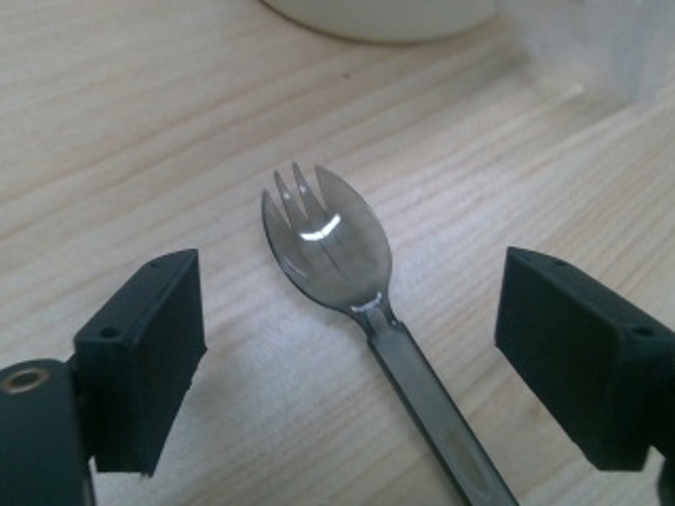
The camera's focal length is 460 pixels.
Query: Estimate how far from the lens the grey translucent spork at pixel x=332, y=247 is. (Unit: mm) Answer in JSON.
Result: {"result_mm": 138}
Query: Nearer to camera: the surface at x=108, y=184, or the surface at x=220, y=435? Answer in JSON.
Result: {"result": "surface at x=220, y=435"}
